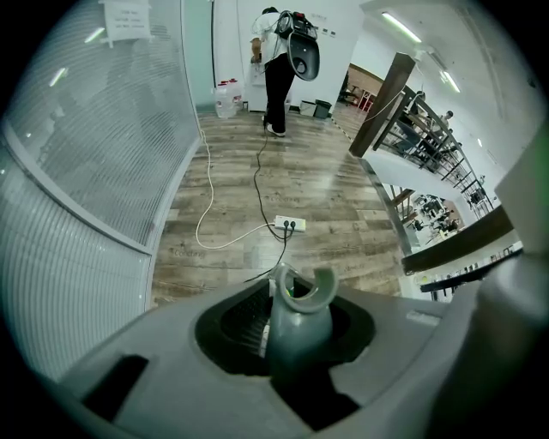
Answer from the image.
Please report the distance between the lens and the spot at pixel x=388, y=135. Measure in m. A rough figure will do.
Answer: 2.32 meters
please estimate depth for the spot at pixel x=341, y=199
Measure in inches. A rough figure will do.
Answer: 42 inches
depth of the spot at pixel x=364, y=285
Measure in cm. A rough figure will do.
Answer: 73 centimeters
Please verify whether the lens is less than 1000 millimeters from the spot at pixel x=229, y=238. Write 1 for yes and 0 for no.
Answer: 1
